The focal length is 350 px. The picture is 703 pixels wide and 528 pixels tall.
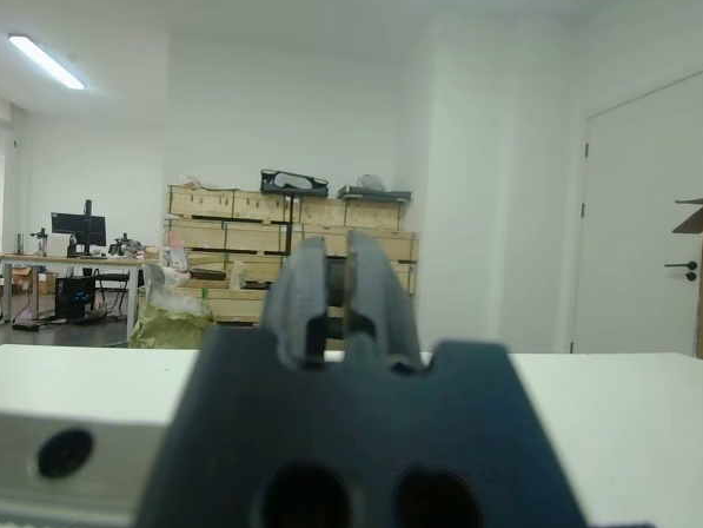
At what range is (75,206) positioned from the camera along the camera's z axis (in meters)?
4.134

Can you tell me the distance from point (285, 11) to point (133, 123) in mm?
2640

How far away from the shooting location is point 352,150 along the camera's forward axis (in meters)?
3.340

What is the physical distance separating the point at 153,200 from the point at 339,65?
2.774 metres

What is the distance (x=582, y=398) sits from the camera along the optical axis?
51.1 centimetres

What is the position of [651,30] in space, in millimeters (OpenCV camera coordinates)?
(1918, -1494, 2231)

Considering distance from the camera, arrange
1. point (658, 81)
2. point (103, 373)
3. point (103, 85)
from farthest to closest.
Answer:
1. point (103, 85)
2. point (658, 81)
3. point (103, 373)

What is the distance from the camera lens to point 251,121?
3197 millimetres

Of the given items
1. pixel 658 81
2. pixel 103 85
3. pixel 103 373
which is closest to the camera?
pixel 103 373

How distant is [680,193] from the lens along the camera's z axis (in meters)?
2.034

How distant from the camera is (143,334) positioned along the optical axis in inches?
86.51

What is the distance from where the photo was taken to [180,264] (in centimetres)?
235.5

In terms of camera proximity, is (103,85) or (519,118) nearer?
(519,118)

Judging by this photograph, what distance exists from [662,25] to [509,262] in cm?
176.3

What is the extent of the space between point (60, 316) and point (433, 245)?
3697 millimetres

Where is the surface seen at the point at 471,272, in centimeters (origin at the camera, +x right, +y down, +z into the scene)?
(97.1, 7.3, 285.7)

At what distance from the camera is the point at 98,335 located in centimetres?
305.7

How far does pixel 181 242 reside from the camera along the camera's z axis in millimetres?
2386

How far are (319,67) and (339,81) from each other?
22.6cm

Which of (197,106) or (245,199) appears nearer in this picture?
(245,199)

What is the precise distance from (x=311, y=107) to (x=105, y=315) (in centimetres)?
316.2

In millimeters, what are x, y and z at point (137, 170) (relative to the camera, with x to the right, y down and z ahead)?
(-2683, -1174, 4248)
